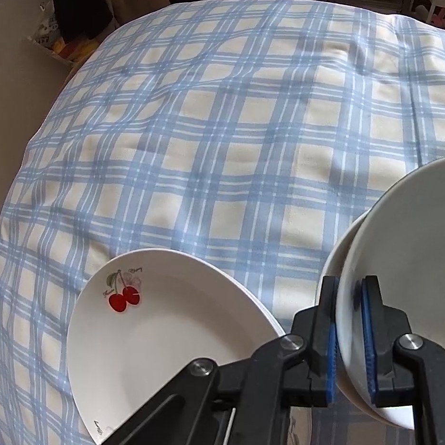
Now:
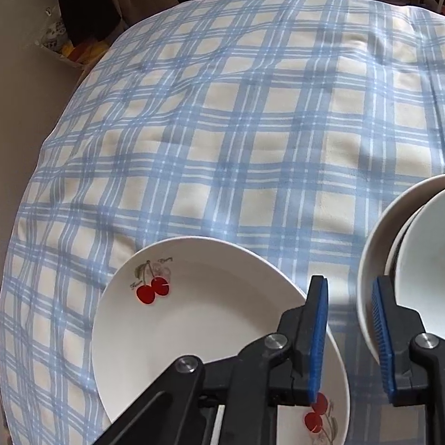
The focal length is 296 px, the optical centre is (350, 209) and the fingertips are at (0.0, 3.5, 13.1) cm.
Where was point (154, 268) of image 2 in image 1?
[125, 278]
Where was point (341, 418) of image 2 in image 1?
[303, 435]
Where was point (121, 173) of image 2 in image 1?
[98, 179]
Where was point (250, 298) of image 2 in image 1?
[215, 312]
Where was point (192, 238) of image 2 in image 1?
[160, 250]
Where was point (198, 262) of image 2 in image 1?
[166, 274]
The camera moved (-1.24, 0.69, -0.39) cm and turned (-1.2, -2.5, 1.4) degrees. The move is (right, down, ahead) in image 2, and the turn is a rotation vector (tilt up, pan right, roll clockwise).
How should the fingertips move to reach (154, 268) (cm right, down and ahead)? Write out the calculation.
Match in image 1: (125, 278)
Lens distortion: too large to triangulate
Depth ≈ 16.7 cm
Right of the camera ≈ -13.4 cm
Down from the camera ≈ 4.0 cm
Offset = (right, down, depth) − fingertips = (-13.4, 4.0, 16.7) − (0.0, 3.5, 13.1) = (-13.4, 0.5, 3.6) cm
Would the fingertips close on that exact spot? no
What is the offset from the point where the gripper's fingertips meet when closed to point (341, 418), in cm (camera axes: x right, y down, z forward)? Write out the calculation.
Match in image 1: (303, 435)
Lens distortion: too large to triangulate
Depth ≈ 13.2 cm
Right of the camera ≈ -0.5 cm
Down from the camera ≈ 11.4 cm
Offset = (right, down, depth) − fingertips = (-0.5, 11.4, 13.2) − (0.0, 3.5, 13.1) = (-0.5, 7.9, 0.1) cm
Would the fingertips close on that exact spot? no
